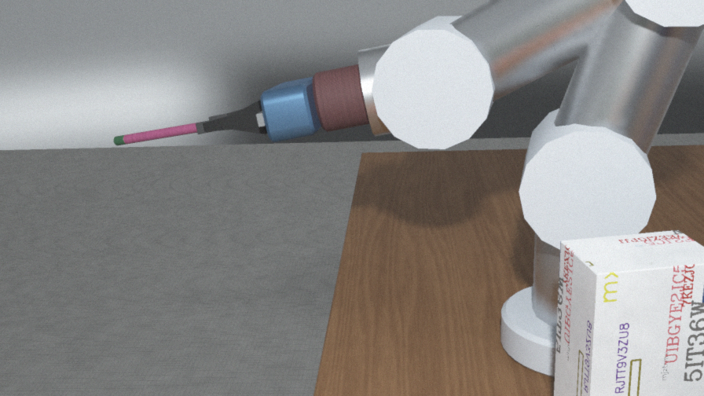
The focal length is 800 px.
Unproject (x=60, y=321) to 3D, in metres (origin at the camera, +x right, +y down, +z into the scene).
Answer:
(-0.999, 0.425, 2.758)

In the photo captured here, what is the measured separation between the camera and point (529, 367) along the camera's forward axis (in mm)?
704

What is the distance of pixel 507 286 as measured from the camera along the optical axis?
0.877m

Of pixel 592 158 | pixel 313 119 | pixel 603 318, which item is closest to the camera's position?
pixel 603 318

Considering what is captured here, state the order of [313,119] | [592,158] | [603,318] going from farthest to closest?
[313,119]
[592,158]
[603,318]

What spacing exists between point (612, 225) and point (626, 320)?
0.130m

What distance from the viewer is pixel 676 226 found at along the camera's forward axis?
102.7 centimetres

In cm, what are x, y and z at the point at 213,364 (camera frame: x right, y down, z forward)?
(-42.1, 50.4, 243.9)

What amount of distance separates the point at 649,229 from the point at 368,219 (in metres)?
0.364

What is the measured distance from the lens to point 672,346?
545 millimetres

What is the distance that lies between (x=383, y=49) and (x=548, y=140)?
0.581 ft

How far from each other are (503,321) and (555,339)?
60 millimetres

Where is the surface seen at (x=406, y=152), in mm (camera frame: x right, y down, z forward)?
(97, -80, 1426)

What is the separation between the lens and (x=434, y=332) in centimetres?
78.3

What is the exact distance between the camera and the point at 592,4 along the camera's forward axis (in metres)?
0.627

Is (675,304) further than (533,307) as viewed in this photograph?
No

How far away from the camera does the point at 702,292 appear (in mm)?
535

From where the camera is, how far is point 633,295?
20.82 inches

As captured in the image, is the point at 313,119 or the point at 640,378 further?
the point at 313,119

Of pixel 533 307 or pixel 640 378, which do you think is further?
pixel 533 307

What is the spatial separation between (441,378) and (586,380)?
0.175 m

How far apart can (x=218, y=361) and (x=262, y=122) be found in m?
1.867

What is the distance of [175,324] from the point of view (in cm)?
270.0
